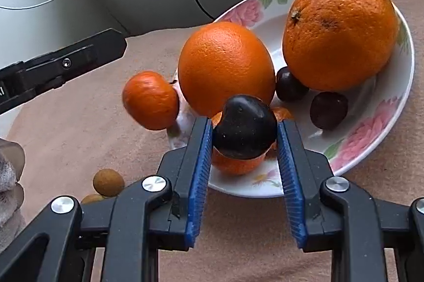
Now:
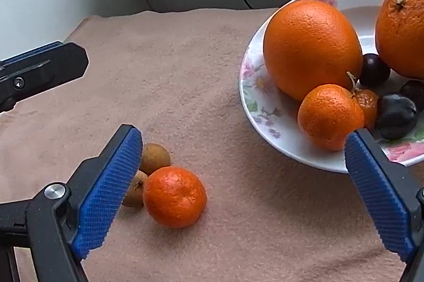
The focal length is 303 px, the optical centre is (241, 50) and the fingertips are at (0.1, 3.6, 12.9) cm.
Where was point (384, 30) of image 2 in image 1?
[285, 45]
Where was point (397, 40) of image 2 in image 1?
[294, 57]
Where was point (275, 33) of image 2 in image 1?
[181, 64]
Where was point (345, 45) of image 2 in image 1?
[245, 69]
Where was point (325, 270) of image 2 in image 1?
out of view
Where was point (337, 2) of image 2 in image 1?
[262, 13]
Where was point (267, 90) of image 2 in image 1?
[191, 115]
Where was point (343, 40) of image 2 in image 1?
[242, 64]
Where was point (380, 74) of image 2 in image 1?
[293, 88]
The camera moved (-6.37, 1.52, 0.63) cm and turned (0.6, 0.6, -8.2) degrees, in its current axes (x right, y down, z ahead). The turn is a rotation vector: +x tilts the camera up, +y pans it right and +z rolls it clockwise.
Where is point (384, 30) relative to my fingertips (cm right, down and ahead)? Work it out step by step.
Match in image 1: (285, 45)
Lens distortion: too large to triangulate
Depth ≈ 17.1 cm
Right of the camera ≈ 8.8 cm
Down from the camera ≈ -1.2 cm
Offset = (right, down, depth) − fingertips = (8.8, -1.2, 17.1) − (0.1, 3.6, 12.9) = (8.7, -4.8, 4.2) cm
Between the fingers? no
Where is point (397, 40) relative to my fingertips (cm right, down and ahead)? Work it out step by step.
Match in image 1: (294, 57)
Lens distortion: too large to triangulate
Depth ≈ 15.9 cm
Right of the camera ≈ 9.1 cm
Down from the camera ≈ -0.5 cm
Offset = (right, down, depth) − fingertips = (9.1, -0.5, 15.9) − (0.1, 3.6, 12.9) = (9.0, -4.1, 3.0) cm
Between the fingers? no
